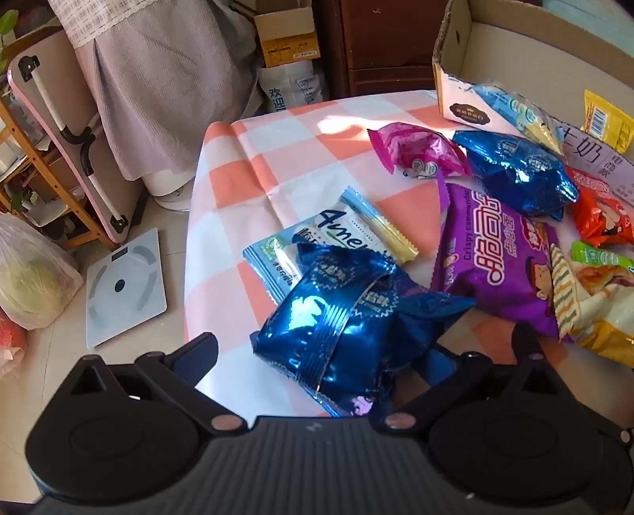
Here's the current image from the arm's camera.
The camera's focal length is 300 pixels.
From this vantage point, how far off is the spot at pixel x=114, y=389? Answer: About 6.1 cm from the camera.
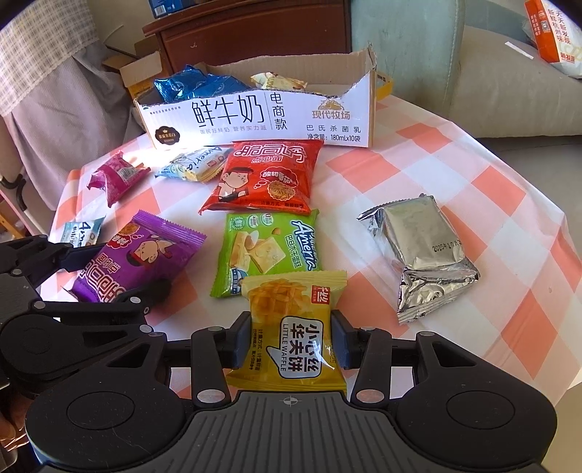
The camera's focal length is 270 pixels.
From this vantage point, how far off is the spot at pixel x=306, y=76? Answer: About 37.1 cm from the camera.
